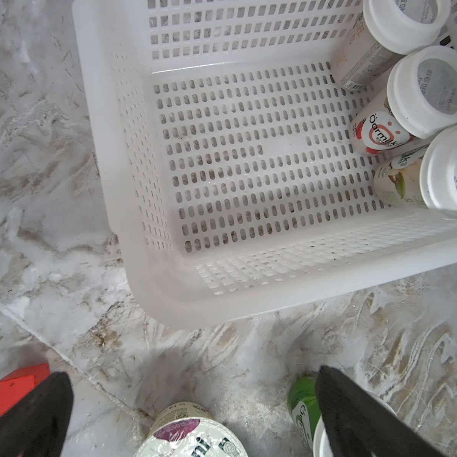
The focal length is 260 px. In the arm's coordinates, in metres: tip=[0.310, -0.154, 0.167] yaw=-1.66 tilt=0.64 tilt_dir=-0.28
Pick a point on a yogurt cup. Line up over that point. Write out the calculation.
Yogurt cup: pixel (184, 433)
Spot straight below the gripper: (173, 319)
Gap right in the image ~ 0.006 m
Gap up in the image ~ -0.067 m
Image right, in the arm's axes = (cos(yaw), sin(yaw)) = (cos(-1.66), sin(-1.66)) = (-0.089, -0.996)
Image up, in the arm's axes = (-sin(yaw), cos(yaw)) = (0.996, -0.089)
Move = gap right * image right + gap up * image up = 0.006 * (-0.089, -0.996) + (-0.067) * (0.996, -0.089) = (-0.067, 0.000) m
Goal = tip + move = (0.310, -0.154) + (-0.067, 0.000) = (0.243, -0.154) m
Distance to move = sqrt((-0.067)**2 + 0.000**2) = 0.067 m
Lined up to begin with (within 0.02 m)? 0.067 >= 0.02, so no
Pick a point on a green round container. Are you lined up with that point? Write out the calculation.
Green round container: pixel (304, 410)
Spot straight below the gripper: (173, 319)
Gap right in the image ~ 0.110 m
Gap up in the image ~ -0.067 m
Image right, in the arm's axes = (cos(yaw), sin(yaw)) = (cos(-1.66), sin(-1.66)) = (-0.089, -0.996)
Image up, in the arm's axes = (-sin(yaw), cos(yaw)) = (0.996, -0.089)
Move = gap right * image right + gap up * image up = 0.110 * (-0.089, -0.996) + (-0.067) * (0.996, -0.089) = (-0.077, -0.104) m
Goal = tip + move = (0.310, -0.154) + (-0.077, -0.104) = (0.233, -0.258) m
Distance to move = sqrt((-0.077)**2 + (-0.104)**2) = 0.129 m
Lined up (within 0.02 m)? 0.129 >= 0.02, so no
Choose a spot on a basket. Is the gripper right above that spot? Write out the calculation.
Basket: pixel (253, 226)
Spot straight below the gripper: (173, 319)
Gap right in the image ~ 0.079 m
Gap up in the image ~ 0.084 m
Image right, in the arm's axes = (cos(yaw), sin(yaw)) = (cos(-1.66), sin(-1.66)) = (-0.089, -0.996)
Image up, in the arm's axes = (-sin(yaw), cos(yaw)) = (0.996, -0.089)
Move = gap right * image right + gap up * image up = 0.079 * (-0.089, -0.996) + 0.084 * (0.996, -0.089) = (0.077, -0.086) m
Goal = tip + move = (0.310, -0.154) + (0.077, -0.086) = (0.387, -0.240) m
Distance to move = sqrt(0.077**2 + (-0.086)**2) = 0.115 m
Lined up (within 0.02 m)? 0.115 >= 0.02, so no
